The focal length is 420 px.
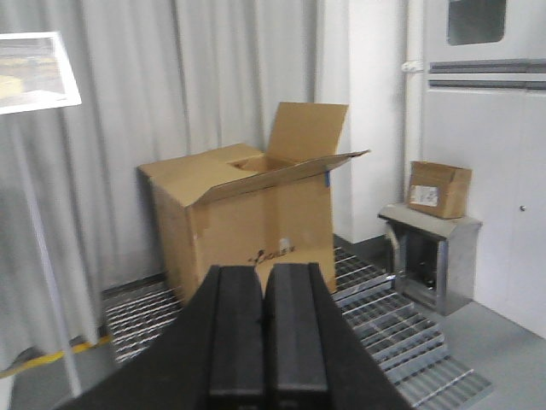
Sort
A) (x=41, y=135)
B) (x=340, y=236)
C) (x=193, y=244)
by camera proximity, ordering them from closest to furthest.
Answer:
(x=193, y=244), (x=41, y=135), (x=340, y=236)

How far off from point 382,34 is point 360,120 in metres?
0.381

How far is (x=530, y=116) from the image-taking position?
139.7cm

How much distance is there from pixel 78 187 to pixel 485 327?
5.298 feet

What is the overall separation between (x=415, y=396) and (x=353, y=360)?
1.423m

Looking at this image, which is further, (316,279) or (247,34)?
(247,34)

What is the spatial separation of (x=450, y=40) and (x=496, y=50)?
205 mm

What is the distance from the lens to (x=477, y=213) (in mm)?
1669

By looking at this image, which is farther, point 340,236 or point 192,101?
point 340,236

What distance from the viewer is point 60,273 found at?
1.579 meters

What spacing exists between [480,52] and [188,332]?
5.592 feet

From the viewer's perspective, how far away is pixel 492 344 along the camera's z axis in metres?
1.499

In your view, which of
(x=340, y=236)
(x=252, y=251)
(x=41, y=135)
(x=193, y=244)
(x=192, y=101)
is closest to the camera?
(x=193, y=244)

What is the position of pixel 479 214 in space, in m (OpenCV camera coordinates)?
(0.844, 0.113, 1.661)

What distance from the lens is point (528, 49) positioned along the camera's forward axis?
1357 mm

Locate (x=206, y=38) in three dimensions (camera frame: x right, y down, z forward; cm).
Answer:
(-23.3, -59.6, 170.6)

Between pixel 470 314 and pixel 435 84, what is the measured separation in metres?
0.927

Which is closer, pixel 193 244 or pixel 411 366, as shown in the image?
pixel 193 244

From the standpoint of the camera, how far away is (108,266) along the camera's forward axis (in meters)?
1.779

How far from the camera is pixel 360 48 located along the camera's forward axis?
72.95 inches

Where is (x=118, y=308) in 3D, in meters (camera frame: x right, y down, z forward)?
(-0.540, 0.456, 1.573)

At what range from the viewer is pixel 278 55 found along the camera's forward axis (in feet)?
5.825

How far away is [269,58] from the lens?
5.819ft
